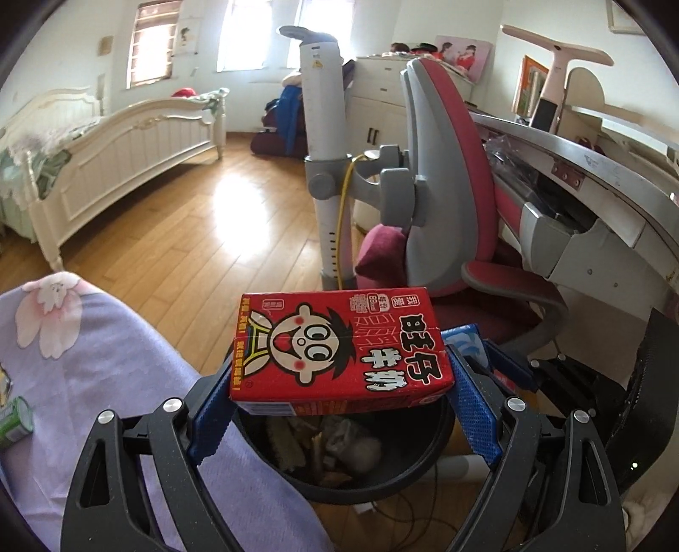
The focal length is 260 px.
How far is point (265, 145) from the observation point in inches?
84.59

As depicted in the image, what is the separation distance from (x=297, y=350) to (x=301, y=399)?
19 millimetres

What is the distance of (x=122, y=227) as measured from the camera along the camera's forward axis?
3.647 ft

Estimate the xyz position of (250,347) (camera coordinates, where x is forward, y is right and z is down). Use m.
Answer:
(0.096, -0.035, 0.025)

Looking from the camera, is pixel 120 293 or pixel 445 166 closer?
pixel 445 166

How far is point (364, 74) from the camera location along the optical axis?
1634mm

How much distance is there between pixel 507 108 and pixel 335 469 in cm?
224.6

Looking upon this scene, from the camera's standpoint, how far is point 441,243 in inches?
13.98

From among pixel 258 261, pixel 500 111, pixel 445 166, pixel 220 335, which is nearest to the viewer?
pixel 445 166

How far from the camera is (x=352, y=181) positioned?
0.429 metres

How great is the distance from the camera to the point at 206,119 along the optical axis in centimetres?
169.2

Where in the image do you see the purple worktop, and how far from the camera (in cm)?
[127,382], 12.1 cm

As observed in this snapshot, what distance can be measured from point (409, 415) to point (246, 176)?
1.918 m

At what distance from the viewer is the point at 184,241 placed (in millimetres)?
1109

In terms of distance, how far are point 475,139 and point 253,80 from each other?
3292 mm

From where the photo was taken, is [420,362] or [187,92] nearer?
[420,362]

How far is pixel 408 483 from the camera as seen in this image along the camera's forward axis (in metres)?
0.191

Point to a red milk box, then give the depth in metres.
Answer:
(340, 353), 0.097 metres

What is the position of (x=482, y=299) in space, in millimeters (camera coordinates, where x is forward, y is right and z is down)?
(405, 244, 28)

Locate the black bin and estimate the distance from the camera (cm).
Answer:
(365, 463), 37.8 cm
